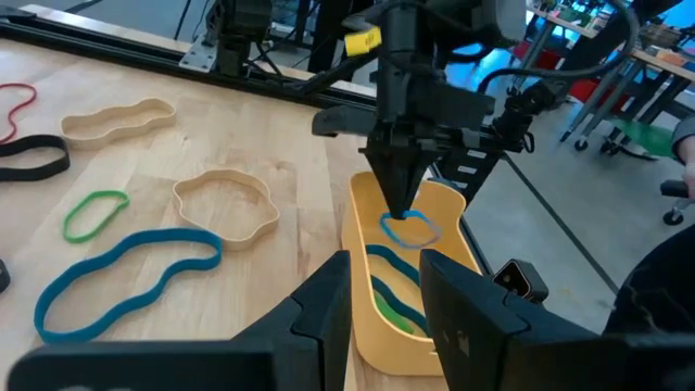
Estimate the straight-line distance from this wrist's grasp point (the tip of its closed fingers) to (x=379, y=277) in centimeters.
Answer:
27.7

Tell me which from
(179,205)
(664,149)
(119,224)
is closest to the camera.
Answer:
(119,224)

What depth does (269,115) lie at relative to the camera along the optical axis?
0.59m

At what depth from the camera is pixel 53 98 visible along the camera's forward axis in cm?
45.7

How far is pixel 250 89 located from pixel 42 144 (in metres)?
0.33

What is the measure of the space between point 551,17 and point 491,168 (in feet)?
13.93

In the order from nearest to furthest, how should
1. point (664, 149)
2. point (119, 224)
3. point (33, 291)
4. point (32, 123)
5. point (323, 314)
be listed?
point (323, 314)
point (33, 291)
point (119, 224)
point (32, 123)
point (664, 149)

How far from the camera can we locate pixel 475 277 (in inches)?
3.24

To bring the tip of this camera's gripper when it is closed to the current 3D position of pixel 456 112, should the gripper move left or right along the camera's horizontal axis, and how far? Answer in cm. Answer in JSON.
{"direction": "right", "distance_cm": 7.8}

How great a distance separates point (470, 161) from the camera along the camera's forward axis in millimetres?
786

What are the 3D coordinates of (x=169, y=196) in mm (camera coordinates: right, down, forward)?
(-199, -4, 385)

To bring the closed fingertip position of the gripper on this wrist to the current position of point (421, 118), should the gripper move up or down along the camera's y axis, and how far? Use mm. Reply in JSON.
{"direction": "up", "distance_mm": 89}

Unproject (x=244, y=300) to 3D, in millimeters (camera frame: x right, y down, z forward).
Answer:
(-94, 90, 313)

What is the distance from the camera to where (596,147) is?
378.7cm

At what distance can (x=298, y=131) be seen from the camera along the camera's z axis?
58.0cm

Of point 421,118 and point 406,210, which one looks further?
point 406,210

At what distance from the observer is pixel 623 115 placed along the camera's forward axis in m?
3.60

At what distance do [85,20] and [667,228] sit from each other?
3720 mm

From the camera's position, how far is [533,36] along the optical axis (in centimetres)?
417.8

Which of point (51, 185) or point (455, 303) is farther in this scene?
point (51, 185)

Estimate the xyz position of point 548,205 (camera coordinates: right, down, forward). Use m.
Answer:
(1.398, 0.046, 2.462)

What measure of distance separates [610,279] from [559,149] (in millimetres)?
1884

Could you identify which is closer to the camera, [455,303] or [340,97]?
[455,303]

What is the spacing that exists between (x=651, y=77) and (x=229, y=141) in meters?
4.43

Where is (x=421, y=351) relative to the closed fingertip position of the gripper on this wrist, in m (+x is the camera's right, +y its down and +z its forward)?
(0.042, 0.092, 0.147)

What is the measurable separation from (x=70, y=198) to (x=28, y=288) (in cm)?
10.7

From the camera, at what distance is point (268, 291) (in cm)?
32.7
